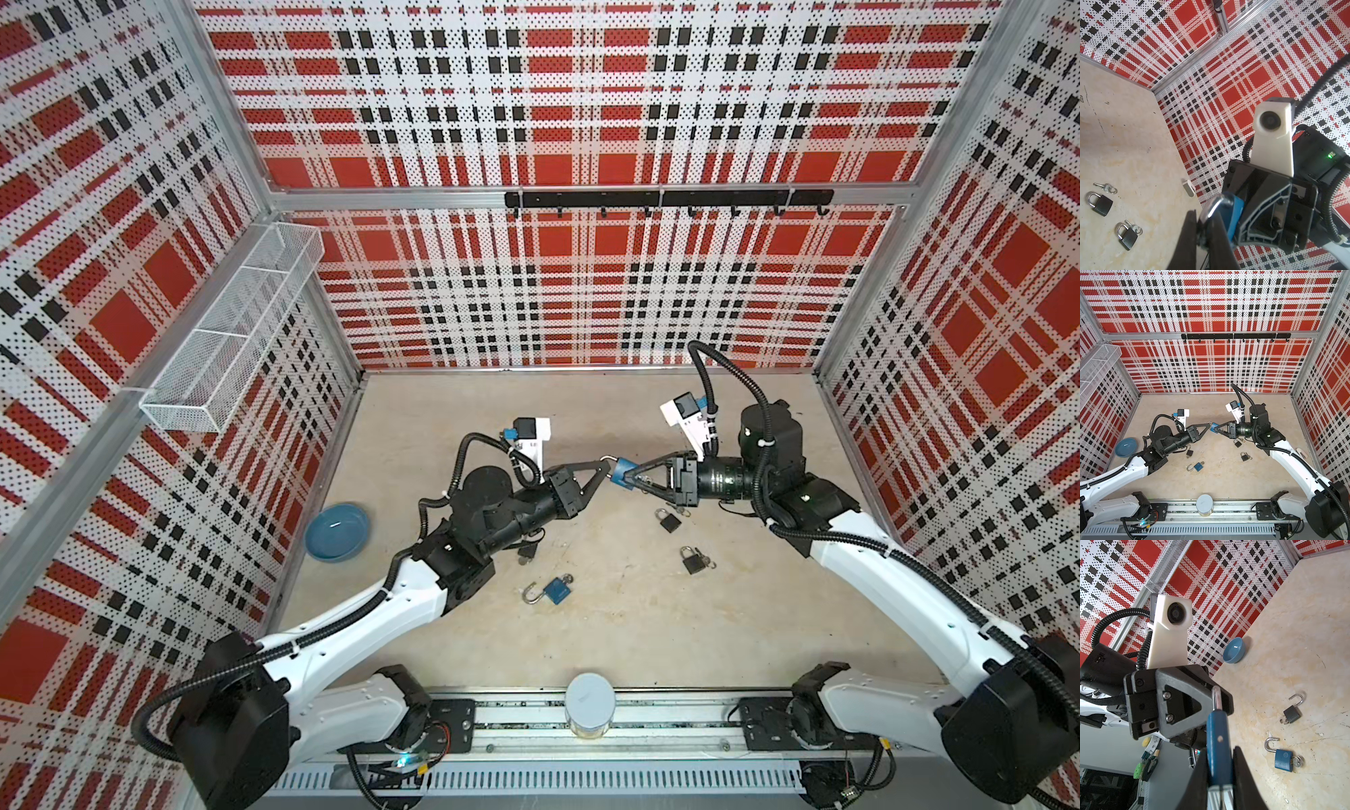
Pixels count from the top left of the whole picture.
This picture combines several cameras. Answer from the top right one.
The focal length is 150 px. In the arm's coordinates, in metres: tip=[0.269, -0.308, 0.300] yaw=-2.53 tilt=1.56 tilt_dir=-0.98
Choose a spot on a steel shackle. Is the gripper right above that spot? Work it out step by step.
Steel shackle: pixel (1214, 205)
Spot straight below the gripper: (1201, 221)
Error right in the picture ≈ -0.007 m (as if seen from straight overhead; perspective puts the point's pixel right of the landing spot)
Error up in the picture ≈ 0.000 m
Picture right, in the arm's axes = (cos(yaw), sin(yaw)) = (cos(-2.53), sin(-2.53)) = (-0.819, -0.574)
Picture up, in the arm's axes = (-sin(yaw), cos(yaw)) = (0.574, -0.819)
Move = error right * picture right + error up * picture up = -0.007 * (-0.819, -0.574) + 0.000 * (0.574, -0.819) = (0.006, 0.004) m
New position = tip + move = (0.269, -0.308) + (0.006, 0.004) = (0.275, -0.304) m
Length of the move = sqrt(0.006^2 + 0.004^2) = 0.007 m
Lined up (within 0.02 m)? 0.007 < 0.02, so yes
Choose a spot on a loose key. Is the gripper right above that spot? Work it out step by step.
Loose key: pixel (1105, 187)
Spot straight below the gripper: (1201, 221)
Error right in the picture ≈ 0.014 m (as if seen from straight overhead; perspective puts the point's pixel left of the landing spot)
Error up in the picture ≈ 0.200 m
Picture right, in the arm's axes = (cos(yaw), sin(yaw)) = (cos(-2.53), sin(-2.53)) = (-0.819, -0.574)
Picture up, in the arm's axes = (-sin(yaw), cos(yaw)) = (0.574, -0.819)
Move = error right * picture right + error up * picture up = 0.014 * (-0.819, -0.574) + 0.200 * (0.574, -0.819) = (0.103, -0.172) m
New position = tip + move = (0.269, -0.308) + (0.103, -0.172) = (0.372, -0.480) m
Length of the move = sqrt(0.103^2 + (-0.172)^2) = 0.200 m
Lined up (within 0.02 m)? 0.200 >= 0.02, so no
